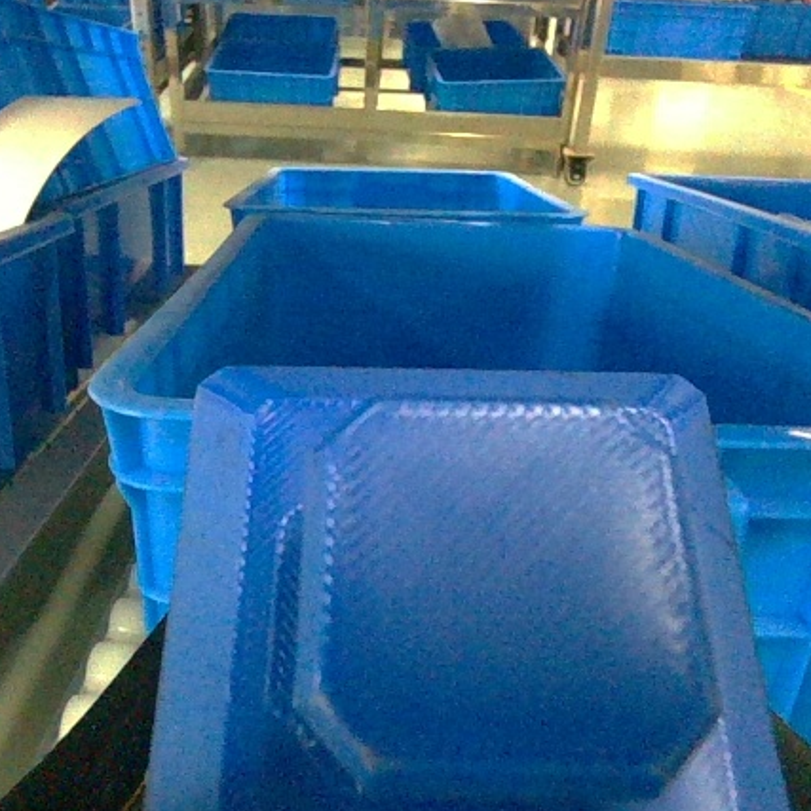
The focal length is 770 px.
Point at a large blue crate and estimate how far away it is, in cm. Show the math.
Location: (418, 561)
Edges: (173, 607), (745, 607)
Size in pixels = 745 − 173 = 572 px
True size ≈ 4.8 cm
Distance = focal length × true size ÷ size in pixels = 770 × 4.8 ÷ 572 = 6.5 cm
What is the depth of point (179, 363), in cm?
32.9
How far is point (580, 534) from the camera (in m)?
0.065
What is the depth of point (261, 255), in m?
0.601
